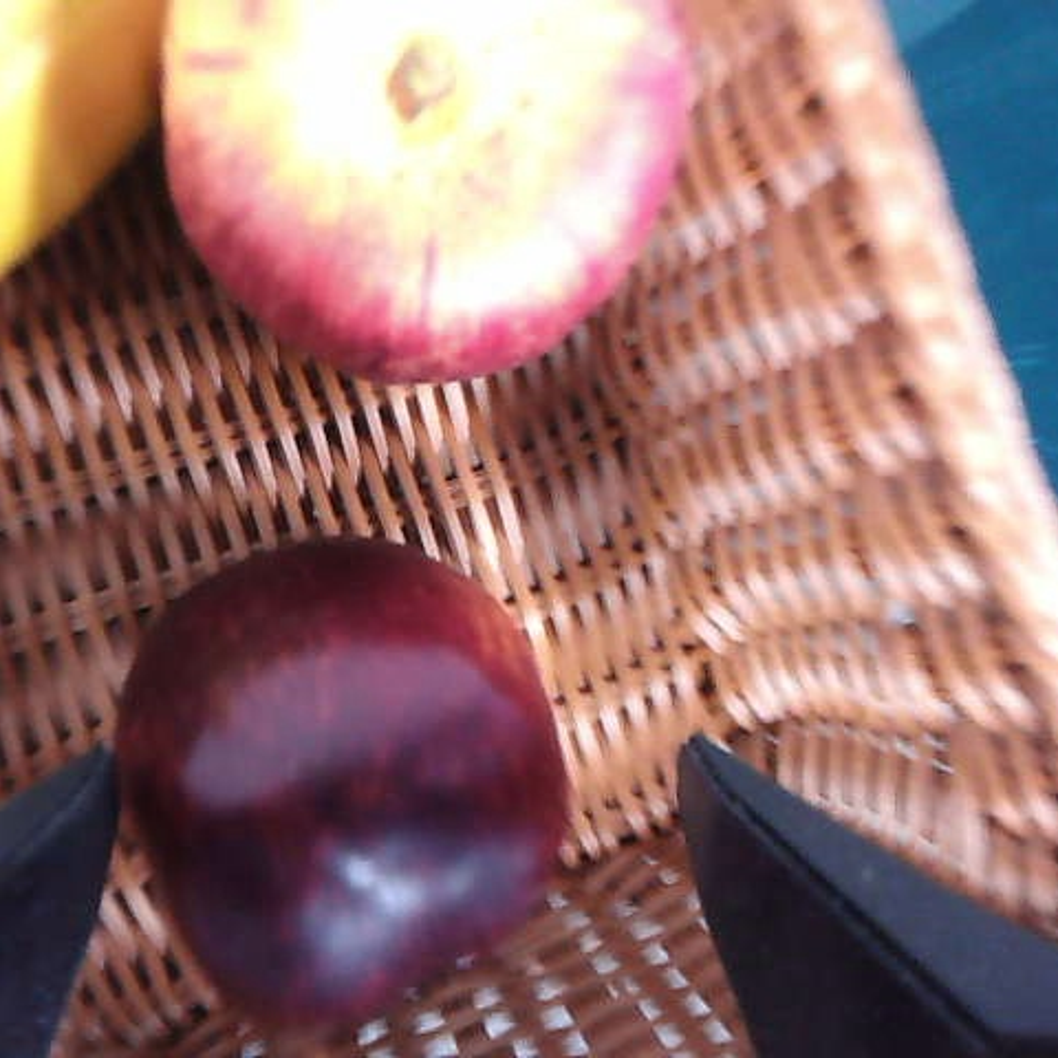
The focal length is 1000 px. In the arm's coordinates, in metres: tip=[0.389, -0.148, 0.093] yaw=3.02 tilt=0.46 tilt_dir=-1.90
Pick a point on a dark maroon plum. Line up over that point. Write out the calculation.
Dark maroon plum: pixel (344, 807)
Spot straight below the gripper: (410, 770)
Offset right in the image ≈ -0.009 m
Offset up in the image ≈ -0.003 m
Image right, in the arm's axes = (cos(yaw), sin(yaw)) = (cos(3.02), sin(3.02)) = (-0.993, 0.121)
Image up, in the arm's axes = (-sin(yaw), cos(yaw)) = (-0.121, -0.993)
Move = offset right × image right + offset up × image up = -0.009 × (-0.993, 0.121) + (-0.003) × (-0.121, -0.993) = (0.009, 0.002) m
New position = tip + move = (0.389, -0.148) + (0.009, 0.002) = (0.398, -0.146) m
Distance to move = √(0.009² + 0.002²) = 0.009 m
Already lined up (within 0.02 m)? 0.009 < 0.02, so yes
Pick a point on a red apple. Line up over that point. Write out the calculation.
Red apple: pixel (417, 177)
Spot straight below the gripper: (410, 770)
Offset right in the image ≈ 0.000 m
Offset up in the image ≈ 0.071 m
Image right, in the arm's axes = (cos(yaw), sin(yaw)) = (cos(3.02), sin(3.02)) = (-0.993, 0.121)
Image up, in the arm's axes = (-sin(yaw), cos(yaw)) = (-0.121, -0.993)
Move = offset right × image right + offset up × image up = 0.000 × (-0.993, 0.121) + 0.071 × (-0.121, -0.993) = (-0.009, -0.071) m
New position = tip + move = (0.389, -0.148) + (-0.009, -0.071) = (0.380, -0.219) m
Distance to move = √((-0.009)² + (-0.071)²) = 0.072 m
Already lined up (within 0.02 m)? 0.072 ≥ 0.02, so no
